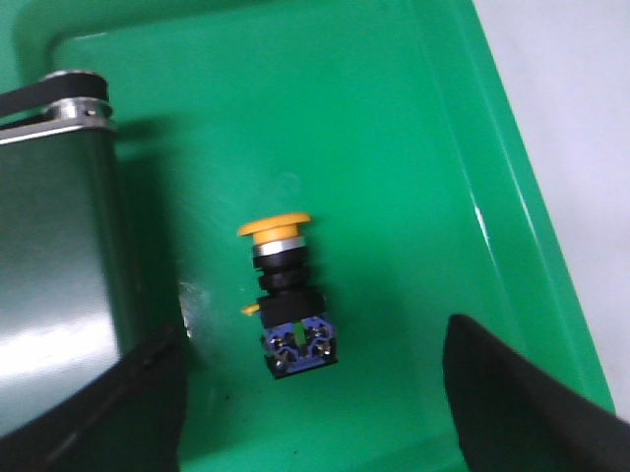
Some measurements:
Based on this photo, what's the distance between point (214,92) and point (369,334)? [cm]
About 16.6 centimetres.
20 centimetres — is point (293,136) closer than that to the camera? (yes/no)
No.
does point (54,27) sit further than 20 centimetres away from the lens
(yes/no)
Yes.
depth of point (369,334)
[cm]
Close to 27.3 centimetres.
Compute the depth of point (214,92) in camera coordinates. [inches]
Its depth is about 11.2 inches.
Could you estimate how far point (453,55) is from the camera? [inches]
That's 11.4 inches.
